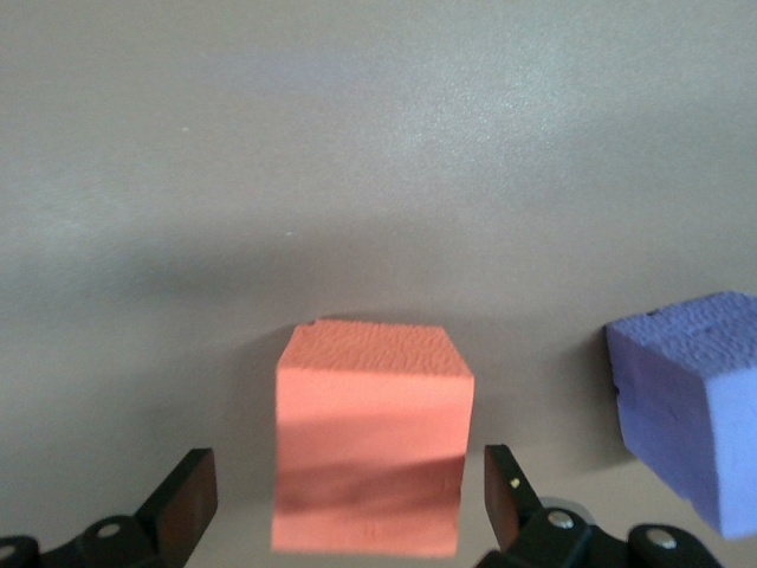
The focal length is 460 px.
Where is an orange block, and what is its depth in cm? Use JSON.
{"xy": [374, 397], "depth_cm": 13.6}
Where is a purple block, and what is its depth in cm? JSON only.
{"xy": [684, 357], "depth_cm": 16.3}
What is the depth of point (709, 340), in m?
0.17
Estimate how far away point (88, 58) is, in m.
0.17
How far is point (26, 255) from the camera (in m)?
0.18
